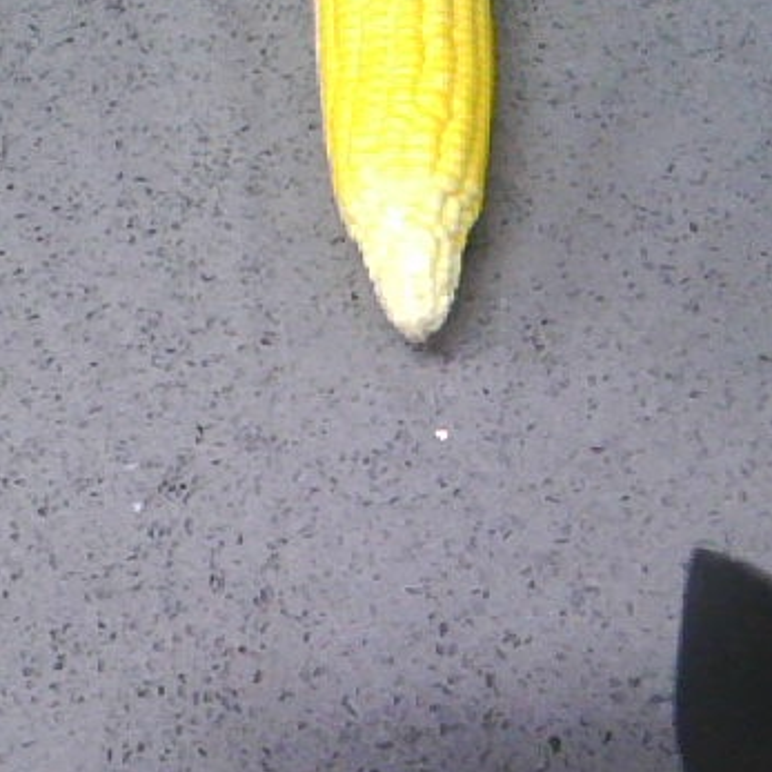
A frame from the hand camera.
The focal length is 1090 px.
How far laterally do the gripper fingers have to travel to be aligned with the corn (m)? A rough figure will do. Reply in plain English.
The lateral move that lines the hand up with the corn is 0.02 m to the right.

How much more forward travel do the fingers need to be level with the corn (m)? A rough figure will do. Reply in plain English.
The forward offset of the corn from the gripper's fingertips along the tool axis is 0.19 m.

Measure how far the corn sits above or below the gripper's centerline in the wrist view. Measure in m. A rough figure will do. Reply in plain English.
The up/down offset of the corn from the tool axis, in the end effector's frame, is 0.05 m up.

